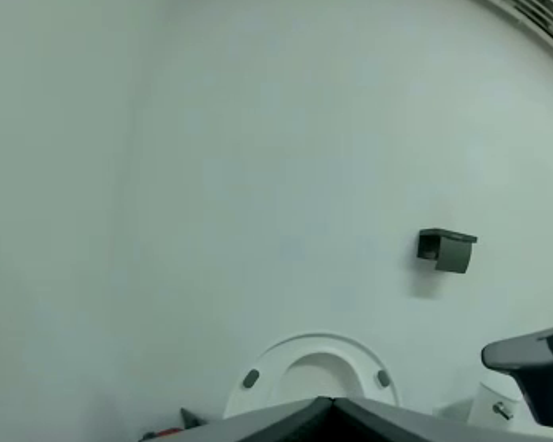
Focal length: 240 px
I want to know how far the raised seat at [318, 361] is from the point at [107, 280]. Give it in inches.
28.6 in.
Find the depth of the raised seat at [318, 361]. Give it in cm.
40.7 cm.
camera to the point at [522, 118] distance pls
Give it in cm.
79.9 cm.
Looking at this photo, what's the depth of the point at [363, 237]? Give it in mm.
748 mm.
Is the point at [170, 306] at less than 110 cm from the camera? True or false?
True.
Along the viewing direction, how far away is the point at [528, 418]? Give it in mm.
311 mm.
